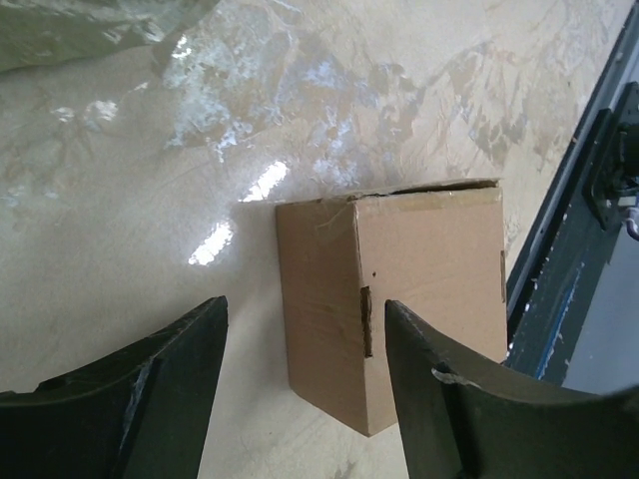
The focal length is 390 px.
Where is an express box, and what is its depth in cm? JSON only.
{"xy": [429, 270], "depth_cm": 18.1}
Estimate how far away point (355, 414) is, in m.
0.17
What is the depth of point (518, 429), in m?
0.05
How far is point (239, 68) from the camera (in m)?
0.18
